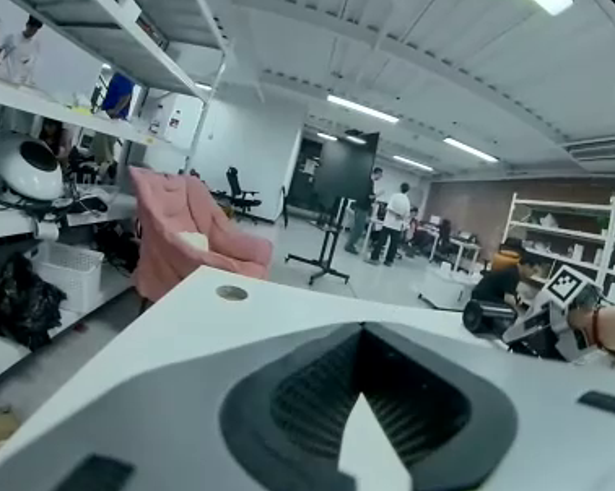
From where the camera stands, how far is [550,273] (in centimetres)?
277.3

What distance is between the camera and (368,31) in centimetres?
195.5

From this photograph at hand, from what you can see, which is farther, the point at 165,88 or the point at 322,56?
the point at 322,56

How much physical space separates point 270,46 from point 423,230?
4548 millimetres

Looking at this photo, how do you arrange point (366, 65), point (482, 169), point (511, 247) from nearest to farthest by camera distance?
point (366, 65) → point (511, 247) → point (482, 169)

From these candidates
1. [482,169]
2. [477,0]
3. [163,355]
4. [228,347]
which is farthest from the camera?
[482,169]

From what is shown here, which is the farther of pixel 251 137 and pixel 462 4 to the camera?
pixel 251 137

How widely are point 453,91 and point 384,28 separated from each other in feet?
4.968

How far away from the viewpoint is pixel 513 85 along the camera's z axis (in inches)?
72.67

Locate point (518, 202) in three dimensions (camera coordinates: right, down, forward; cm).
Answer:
(382.6, -68.3, 341.7)

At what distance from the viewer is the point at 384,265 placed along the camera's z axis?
13.676 ft

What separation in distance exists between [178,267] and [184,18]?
5.089ft

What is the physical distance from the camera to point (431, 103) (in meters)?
3.072

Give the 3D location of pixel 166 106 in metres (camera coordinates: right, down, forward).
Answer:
(-0.991, -0.887, 1.438)

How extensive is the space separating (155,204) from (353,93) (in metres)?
3.877

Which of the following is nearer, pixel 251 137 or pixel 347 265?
pixel 347 265

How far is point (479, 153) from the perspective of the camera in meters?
3.512

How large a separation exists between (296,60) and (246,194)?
2.723m

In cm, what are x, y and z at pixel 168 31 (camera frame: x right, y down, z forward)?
(-114.2, -152.2, 136.6)

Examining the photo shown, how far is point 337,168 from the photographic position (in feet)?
8.964

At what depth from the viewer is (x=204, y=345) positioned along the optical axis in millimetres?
293

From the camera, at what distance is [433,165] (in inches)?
171.13

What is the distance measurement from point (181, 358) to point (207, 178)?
5300 mm
